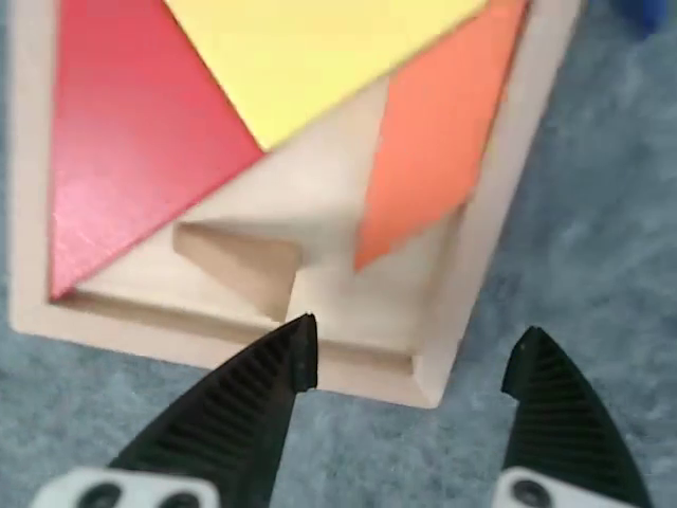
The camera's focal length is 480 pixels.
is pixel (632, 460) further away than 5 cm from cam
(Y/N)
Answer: Y.
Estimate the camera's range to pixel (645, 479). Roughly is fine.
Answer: About 16 cm.
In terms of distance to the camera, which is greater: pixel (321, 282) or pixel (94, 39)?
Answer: Pixel (321, 282).
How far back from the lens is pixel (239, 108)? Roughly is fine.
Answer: About 12 cm.
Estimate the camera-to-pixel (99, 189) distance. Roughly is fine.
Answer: About 12 cm.
